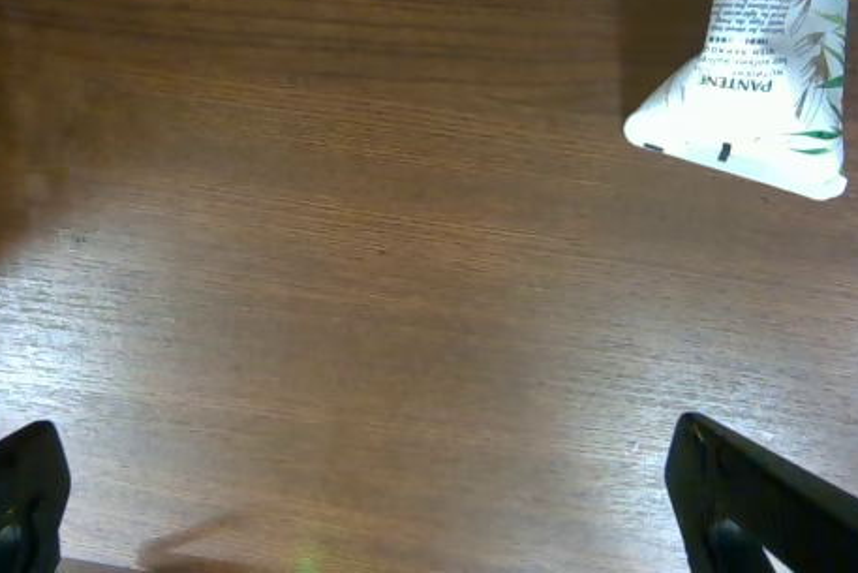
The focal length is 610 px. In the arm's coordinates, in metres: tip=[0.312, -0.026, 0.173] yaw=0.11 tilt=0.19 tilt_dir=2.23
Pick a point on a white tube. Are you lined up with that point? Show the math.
White tube: at (742, 113)
Going straight down, the gripper lands at: (411, 192)
Gap right in the picture ≈ 0.113 m
Gap up in the picture ≈ 0.041 m
Picture right, in the arm's axes = (cos(yaw), sin(yaw)) = (cos(0.11), sin(0.11)) = (0.994, 0.110)
Picture up, in the arm's axes = (-sin(yaw), cos(yaw)) = (-0.110, 0.994)
Move = gap right × picture right + gap up × picture up = 0.113 × (0.994, 0.110) + 0.041 × (-0.110, 0.994) = (0.108, 0.053) m
Target = tip + move = (0.312, -0.026) + (0.108, 0.053) = (0.420, 0.027) m
Length of the move = √(0.108² + 0.053²) = 0.120 m
Lined up (within 0.02 m)? 0.120 ≥ 0.02, so no
